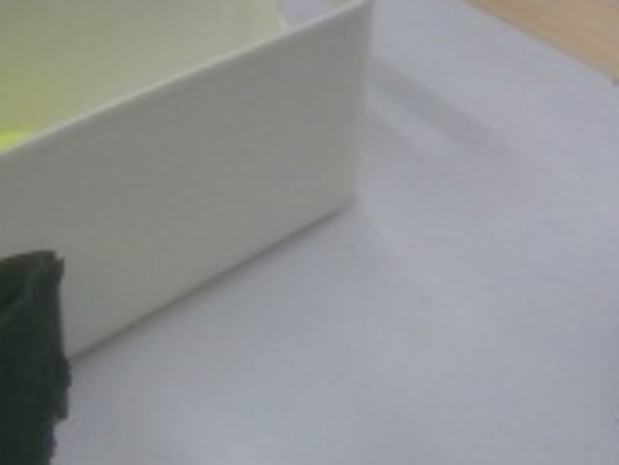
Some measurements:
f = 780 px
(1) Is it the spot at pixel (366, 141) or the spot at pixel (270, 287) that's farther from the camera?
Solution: the spot at pixel (366, 141)
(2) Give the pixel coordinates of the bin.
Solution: (59, 152)
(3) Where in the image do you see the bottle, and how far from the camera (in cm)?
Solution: not in view
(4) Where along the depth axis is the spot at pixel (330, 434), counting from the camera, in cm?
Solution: approx. 24.7 cm
